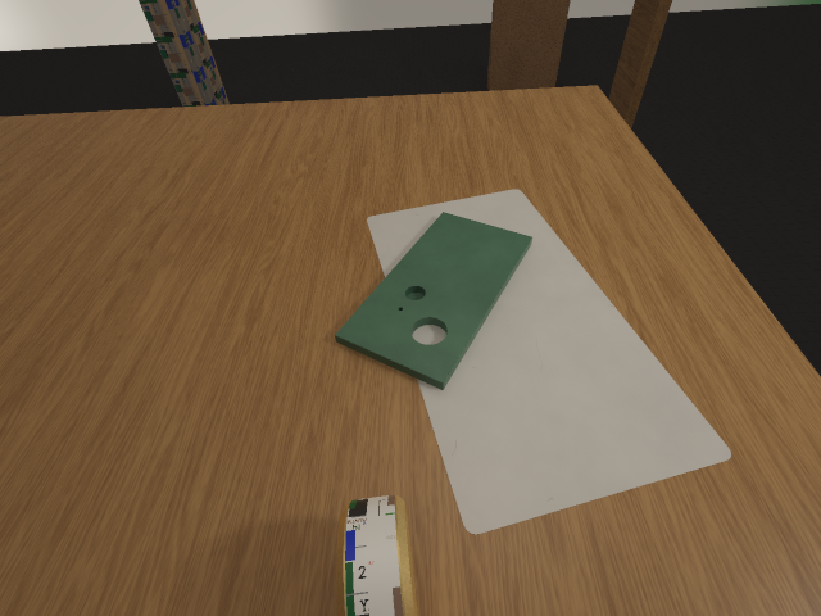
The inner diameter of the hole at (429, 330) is 3.3 centimetres.
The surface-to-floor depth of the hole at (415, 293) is 0.9 centimetres.
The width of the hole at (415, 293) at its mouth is 2.0 centimetres.
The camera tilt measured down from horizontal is 46°.
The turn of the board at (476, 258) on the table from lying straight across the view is 60°.
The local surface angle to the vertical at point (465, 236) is 90°.
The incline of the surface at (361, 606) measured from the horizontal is 25°.
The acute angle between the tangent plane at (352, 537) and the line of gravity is 73°.
